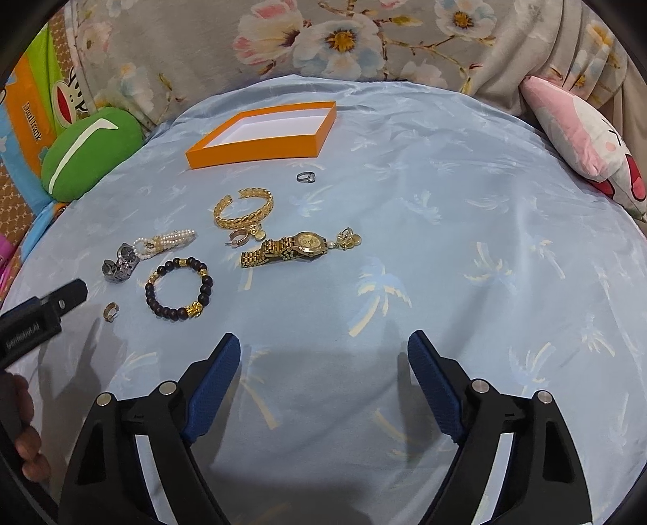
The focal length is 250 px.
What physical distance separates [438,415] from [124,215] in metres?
0.404

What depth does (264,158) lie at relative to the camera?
0.306 meters

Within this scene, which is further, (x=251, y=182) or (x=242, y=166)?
(x=242, y=166)

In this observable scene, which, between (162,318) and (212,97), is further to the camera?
(212,97)

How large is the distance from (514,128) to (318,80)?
473mm

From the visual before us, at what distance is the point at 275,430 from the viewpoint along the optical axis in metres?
0.101

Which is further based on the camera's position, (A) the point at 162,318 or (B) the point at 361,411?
(A) the point at 162,318

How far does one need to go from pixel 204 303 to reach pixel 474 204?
25.1 centimetres

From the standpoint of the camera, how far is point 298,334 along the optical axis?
13.8cm

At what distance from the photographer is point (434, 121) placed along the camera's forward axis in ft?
1.240

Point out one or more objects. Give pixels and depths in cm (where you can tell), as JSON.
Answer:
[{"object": "silver watch", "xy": [121, 263], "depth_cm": 17.8}, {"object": "silver ring", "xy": [306, 177]}, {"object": "pearl bracelet", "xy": [166, 242]}, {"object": "dark bead bracelet", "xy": [180, 293]}, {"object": "small gold ring", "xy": [110, 312]}, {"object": "empty orange box", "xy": [263, 135]}]

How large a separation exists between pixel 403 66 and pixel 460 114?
207mm

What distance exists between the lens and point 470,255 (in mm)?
166

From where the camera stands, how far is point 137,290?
170 millimetres

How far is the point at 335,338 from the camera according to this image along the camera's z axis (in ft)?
0.444

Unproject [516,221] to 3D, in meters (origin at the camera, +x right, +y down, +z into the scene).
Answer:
(0.179, -0.047, 0.182)

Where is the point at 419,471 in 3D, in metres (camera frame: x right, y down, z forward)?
(0.043, 0.091, 0.081)

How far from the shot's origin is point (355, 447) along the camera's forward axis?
0.094 metres
